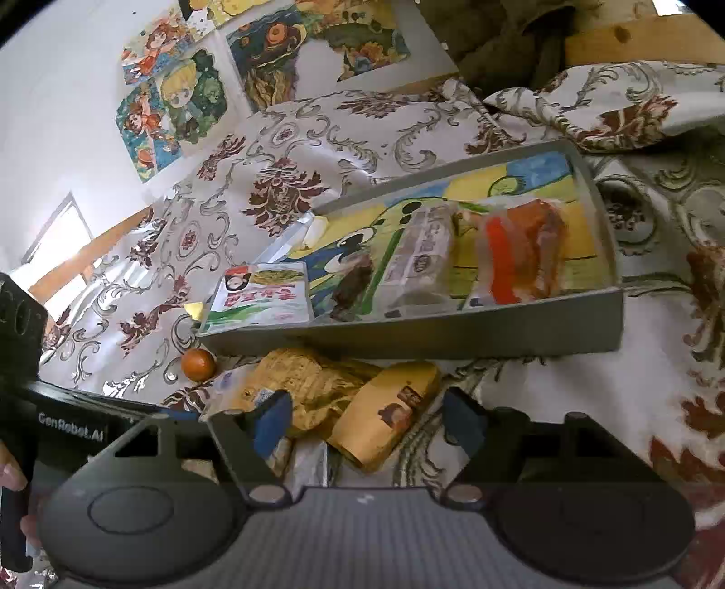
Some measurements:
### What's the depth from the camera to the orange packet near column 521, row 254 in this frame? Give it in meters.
Looks like 0.151 meters.

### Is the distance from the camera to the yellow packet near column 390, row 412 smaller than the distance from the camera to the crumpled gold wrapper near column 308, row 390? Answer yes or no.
yes

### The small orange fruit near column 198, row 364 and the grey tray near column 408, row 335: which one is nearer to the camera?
The grey tray is the nearer one.

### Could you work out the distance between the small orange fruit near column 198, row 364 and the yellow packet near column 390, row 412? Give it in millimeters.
I get 219 millimeters.

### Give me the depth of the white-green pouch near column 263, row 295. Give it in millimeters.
Looks like 301 millimeters.

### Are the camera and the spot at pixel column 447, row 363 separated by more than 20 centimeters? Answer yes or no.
no

